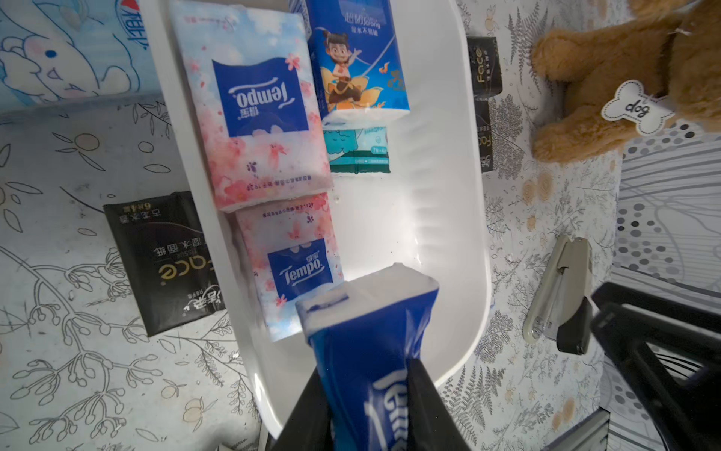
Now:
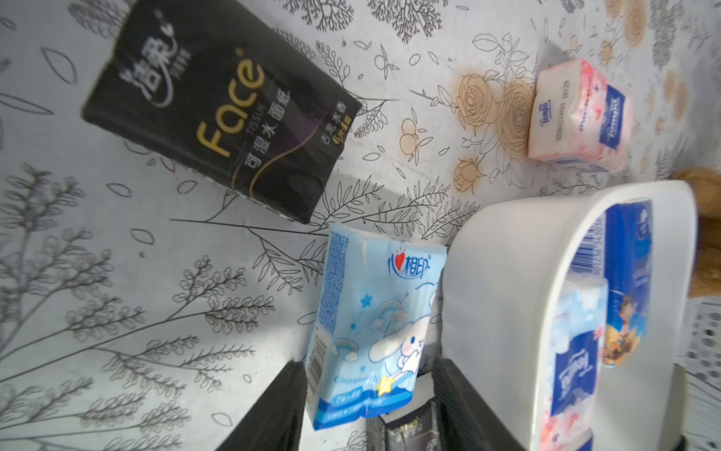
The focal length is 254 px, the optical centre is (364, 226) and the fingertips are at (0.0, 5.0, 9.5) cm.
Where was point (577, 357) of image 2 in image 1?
[269, 85]
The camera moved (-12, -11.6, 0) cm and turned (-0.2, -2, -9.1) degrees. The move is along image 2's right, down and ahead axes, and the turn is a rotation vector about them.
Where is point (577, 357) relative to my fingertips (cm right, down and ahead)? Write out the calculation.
Same point in image 1: (269, 85)
Lens distortion: small
Without the rotation = (269, 85) rotated by (0.2, 2, 9.1) degrees = (302, 73)
Parallax in y = 73 - 357 = -284 px
Pixels from centre = 73 - 226 = -153 px
Depth = (focal length * move down - pixels from centre * move ahead) / parallax = (254 * (-11.6) - (-153) * 0) / (-284) = (-2946.4 - 0) / (-284) = -2946.4 / (-284) = 10.4 cm
Right of the camera: about 8.7 cm
Down from the camera: about 5.0 cm
From the fingertips = (right, down, depth) - fingertips = (8.7, 5.0, 10.4) - (0.0, 5.0, 9.5) = (8.7, 0.0, 0.9) cm
Is that point where the fingertips would close? no
